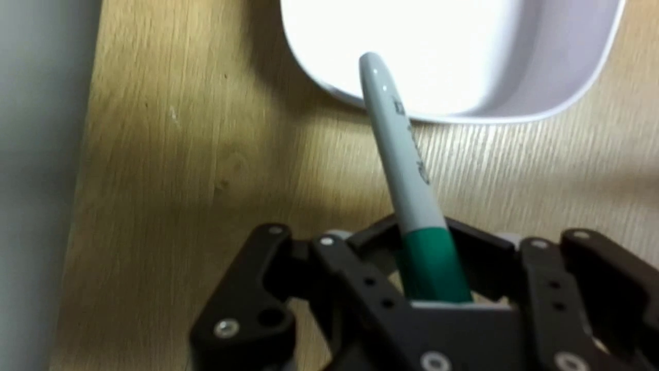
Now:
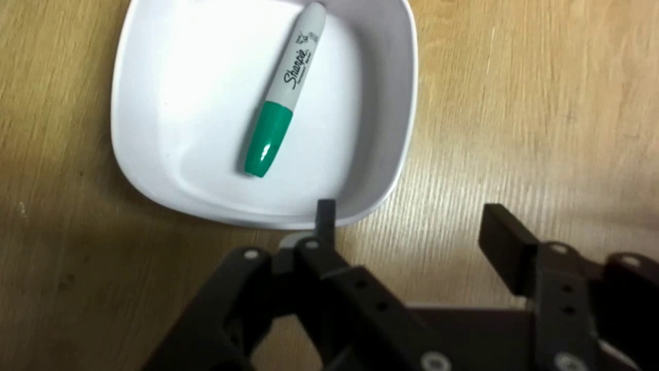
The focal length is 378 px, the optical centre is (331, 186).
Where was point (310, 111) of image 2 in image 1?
out of view
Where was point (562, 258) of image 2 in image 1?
on the gripper
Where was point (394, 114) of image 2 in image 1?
out of view
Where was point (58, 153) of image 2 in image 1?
[201, 54]
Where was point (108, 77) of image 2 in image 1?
out of view
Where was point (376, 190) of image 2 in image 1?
[563, 83]
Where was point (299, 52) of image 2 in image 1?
out of view
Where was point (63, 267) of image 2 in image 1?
[217, 173]
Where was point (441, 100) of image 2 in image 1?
out of view
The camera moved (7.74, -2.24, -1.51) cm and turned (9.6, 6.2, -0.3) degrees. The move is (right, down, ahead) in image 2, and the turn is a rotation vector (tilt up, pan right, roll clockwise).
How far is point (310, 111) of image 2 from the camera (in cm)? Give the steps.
In image 1: out of view, so can't triangulate
Estimated depth ≈ 29.3 cm
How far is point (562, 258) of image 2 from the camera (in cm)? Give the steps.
In image 1: it moves with the camera, so can't triangulate
Estimated depth ≈ 10.8 cm
